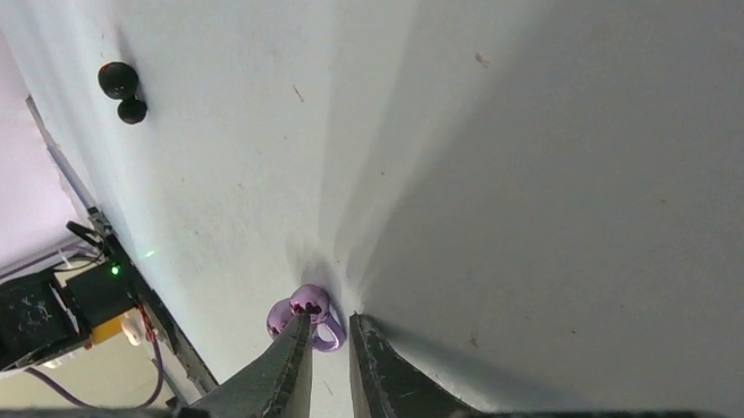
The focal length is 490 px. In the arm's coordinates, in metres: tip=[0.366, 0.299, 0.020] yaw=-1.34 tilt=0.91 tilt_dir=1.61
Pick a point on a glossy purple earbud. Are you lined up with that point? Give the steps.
Glossy purple earbud: pixel (310, 297)
Where the gripper would land, going straight down: (349, 310)
Offset right in the picture ≈ -0.012 m
Offset up in the picture ≈ 0.001 m
Picture right, in the arm's axes = (cos(yaw), sin(yaw)) = (cos(-1.34), sin(-1.34)) = (0.229, -0.973)
Picture up, in the arm's axes = (-sin(yaw), cos(yaw)) = (0.973, 0.229)
Move = offset right * picture right + offset up * picture up = -0.012 * (0.229, -0.973) + 0.001 * (0.973, 0.229) = (-0.002, 0.012) m
Target = tip + move = (0.366, 0.299) + (-0.002, 0.012) = (0.364, 0.311) m
Distance to move = sqrt((-0.002)^2 + 0.012^2) = 0.012 m
Lined up (within 0.02 m)? 0.012 < 0.02, so yes
